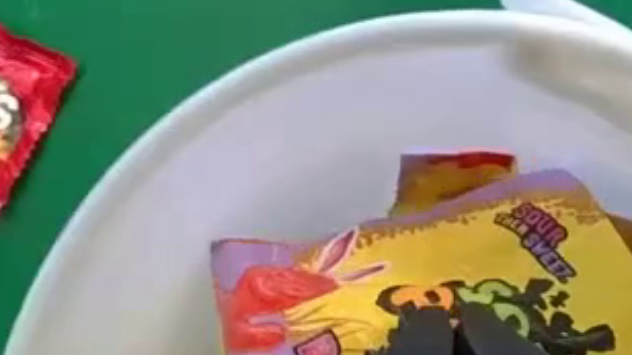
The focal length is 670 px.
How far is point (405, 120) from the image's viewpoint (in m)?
0.119

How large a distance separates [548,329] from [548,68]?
0.043 metres

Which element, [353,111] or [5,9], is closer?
[353,111]

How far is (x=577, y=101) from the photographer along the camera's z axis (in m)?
0.104

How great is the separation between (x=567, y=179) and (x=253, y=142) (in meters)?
0.058

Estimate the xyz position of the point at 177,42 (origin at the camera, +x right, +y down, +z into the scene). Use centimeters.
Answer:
(-5.0, -5.0, 25.9)

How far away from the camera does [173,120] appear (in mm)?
109

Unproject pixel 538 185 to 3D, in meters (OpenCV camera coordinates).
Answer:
(0.042, 0.001, 0.122)

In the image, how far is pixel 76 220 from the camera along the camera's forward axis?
11.3 centimetres

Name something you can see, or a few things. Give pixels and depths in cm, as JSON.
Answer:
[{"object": "top yellow packet", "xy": [538, 292], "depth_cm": 11.0}]

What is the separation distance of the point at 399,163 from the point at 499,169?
2.0 cm

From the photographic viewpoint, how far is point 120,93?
0.265 m

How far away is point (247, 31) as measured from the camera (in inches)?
9.75

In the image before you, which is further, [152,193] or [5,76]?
[5,76]

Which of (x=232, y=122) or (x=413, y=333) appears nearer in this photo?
(x=413, y=333)

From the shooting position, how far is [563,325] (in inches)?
4.17

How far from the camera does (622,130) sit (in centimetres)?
10.6
